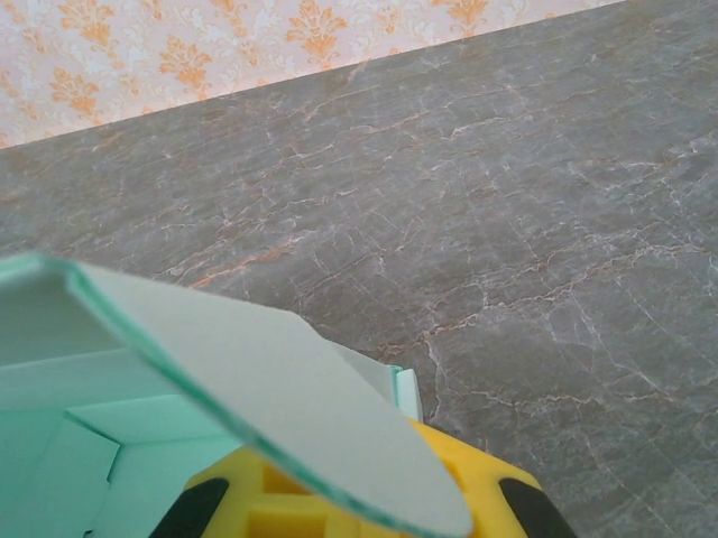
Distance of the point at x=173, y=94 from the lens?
47.7 cm
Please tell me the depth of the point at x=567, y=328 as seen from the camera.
19.4 cm
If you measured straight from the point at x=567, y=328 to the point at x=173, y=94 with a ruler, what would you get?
46.5 cm
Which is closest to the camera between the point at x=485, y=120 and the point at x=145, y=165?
the point at x=485, y=120
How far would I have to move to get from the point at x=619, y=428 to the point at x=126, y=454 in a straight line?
21.1 cm
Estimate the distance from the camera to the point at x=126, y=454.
20.1 cm
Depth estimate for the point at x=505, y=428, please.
17.3 cm
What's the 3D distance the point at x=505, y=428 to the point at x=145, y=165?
37.8 cm
